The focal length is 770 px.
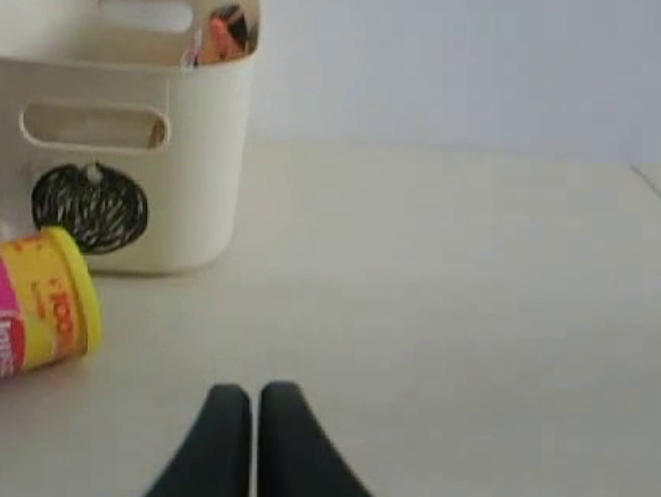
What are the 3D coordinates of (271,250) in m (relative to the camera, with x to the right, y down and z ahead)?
(-0.041, 0.001, 0.535)

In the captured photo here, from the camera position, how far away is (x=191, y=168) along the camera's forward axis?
44.4 centimetres

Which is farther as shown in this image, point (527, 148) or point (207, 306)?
point (527, 148)

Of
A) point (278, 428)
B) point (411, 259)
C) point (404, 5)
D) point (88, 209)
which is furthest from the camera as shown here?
point (404, 5)

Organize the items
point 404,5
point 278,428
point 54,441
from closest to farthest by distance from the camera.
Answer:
point 278,428, point 54,441, point 404,5

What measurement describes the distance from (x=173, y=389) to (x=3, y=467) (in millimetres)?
91

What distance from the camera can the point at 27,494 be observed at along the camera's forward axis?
0.33 m

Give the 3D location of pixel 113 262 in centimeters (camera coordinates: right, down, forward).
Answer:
(-13.6, 0.9, 47.6)

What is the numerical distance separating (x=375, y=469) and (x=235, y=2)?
378mm

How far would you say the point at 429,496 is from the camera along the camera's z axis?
14.29 inches

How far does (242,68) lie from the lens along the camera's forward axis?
0.42 m

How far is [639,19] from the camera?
0.66 m

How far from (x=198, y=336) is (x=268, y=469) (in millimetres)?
356

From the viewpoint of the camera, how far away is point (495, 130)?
2.332 ft

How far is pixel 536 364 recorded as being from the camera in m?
0.46

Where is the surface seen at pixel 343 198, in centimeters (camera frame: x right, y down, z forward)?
(1.0, -4.0, 61.7)

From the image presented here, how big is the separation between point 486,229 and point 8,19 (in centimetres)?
38.1

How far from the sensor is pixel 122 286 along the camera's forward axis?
0.48 m

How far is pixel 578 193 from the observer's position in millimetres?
678

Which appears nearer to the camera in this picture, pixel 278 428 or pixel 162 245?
pixel 278 428

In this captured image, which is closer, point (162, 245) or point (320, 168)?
point (162, 245)

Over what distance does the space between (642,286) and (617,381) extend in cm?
12.1

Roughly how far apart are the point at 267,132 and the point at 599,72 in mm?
290
